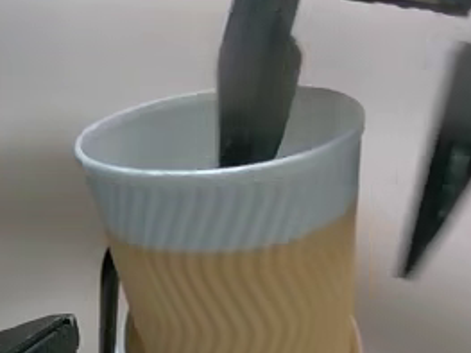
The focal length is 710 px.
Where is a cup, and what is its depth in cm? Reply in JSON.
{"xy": [231, 257], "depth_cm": 16.0}
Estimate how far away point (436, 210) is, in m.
0.188
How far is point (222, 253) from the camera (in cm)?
15.9
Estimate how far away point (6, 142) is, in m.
0.359
